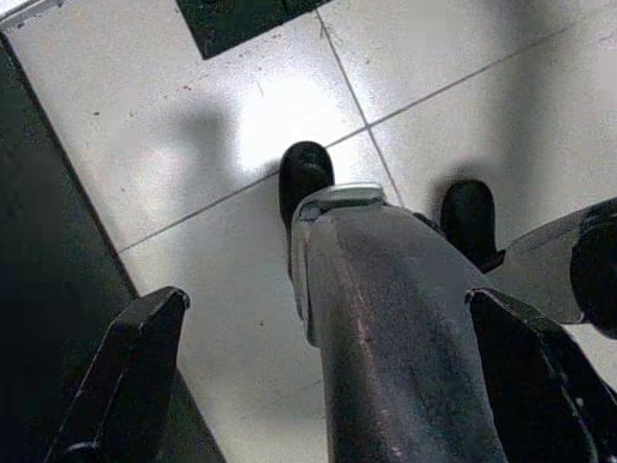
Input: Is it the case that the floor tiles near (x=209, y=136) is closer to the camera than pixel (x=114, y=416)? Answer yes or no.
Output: No.
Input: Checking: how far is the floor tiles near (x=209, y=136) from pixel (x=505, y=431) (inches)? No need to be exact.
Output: 23
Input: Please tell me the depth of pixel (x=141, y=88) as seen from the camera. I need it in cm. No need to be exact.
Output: 61
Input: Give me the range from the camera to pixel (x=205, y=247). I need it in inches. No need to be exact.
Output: 26
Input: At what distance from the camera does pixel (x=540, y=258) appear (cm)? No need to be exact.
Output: 40
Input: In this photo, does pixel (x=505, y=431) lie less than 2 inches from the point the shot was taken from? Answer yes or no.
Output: No.
